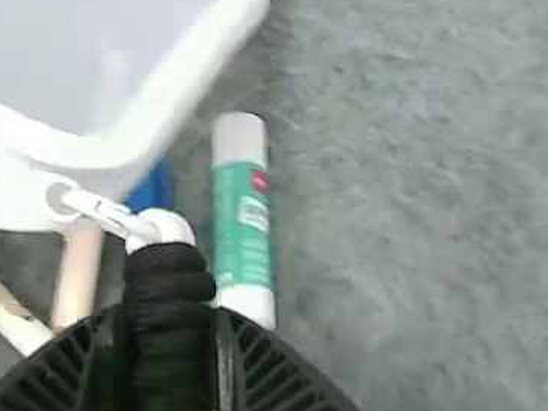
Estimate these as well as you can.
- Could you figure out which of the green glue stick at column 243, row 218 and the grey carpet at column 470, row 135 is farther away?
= grey carpet
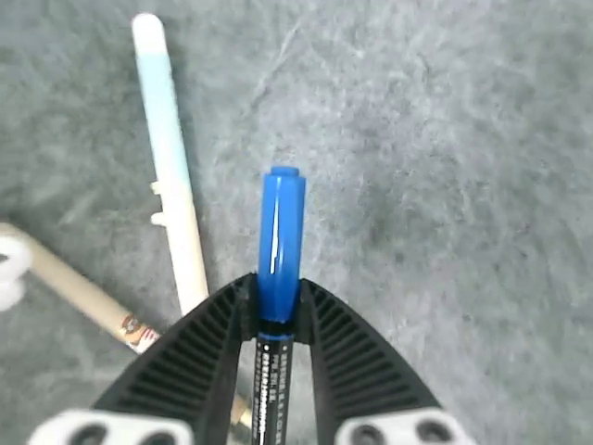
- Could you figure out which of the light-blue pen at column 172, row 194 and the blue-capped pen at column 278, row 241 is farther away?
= light-blue pen
